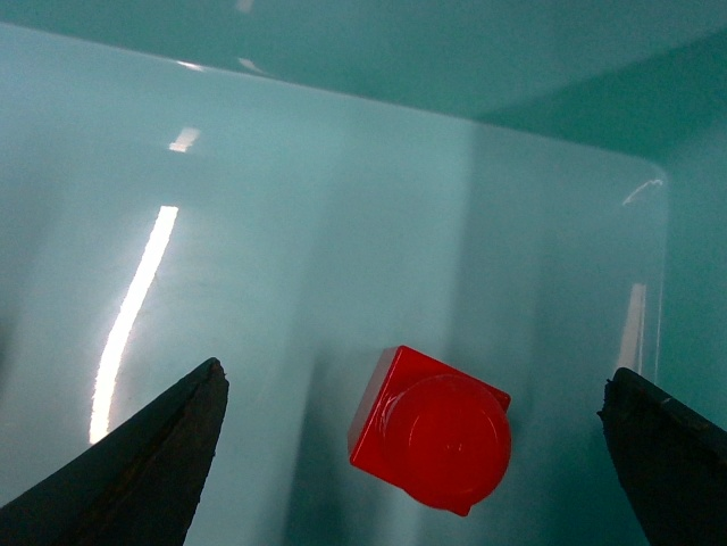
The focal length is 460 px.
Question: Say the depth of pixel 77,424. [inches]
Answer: 5.3 inches.

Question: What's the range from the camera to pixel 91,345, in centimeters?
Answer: 13.8 centimeters.

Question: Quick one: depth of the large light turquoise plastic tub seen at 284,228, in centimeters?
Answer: 14.7 centimeters.

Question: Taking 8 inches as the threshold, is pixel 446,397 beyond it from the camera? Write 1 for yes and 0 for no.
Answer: 0

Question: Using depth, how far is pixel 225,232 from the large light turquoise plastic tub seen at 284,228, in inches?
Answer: 0.7 inches.

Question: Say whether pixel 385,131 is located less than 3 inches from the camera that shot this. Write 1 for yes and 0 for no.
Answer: 0

